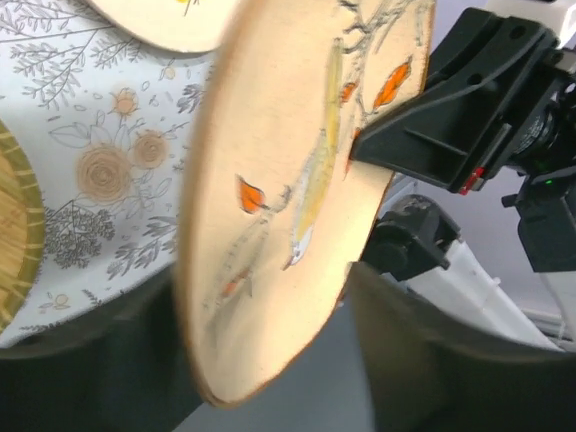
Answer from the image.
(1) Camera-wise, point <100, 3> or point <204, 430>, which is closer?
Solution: point <100, 3>
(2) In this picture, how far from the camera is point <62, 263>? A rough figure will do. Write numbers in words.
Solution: twenty-five centimetres
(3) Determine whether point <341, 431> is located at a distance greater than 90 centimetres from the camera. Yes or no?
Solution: no
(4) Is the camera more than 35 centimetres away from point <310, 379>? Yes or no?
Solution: yes
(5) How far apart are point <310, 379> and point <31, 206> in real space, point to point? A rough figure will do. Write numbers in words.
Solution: forty-one centimetres
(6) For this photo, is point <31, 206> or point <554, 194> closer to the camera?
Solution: point <31, 206>
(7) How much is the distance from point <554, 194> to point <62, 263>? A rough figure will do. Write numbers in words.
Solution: thirty-five centimetres
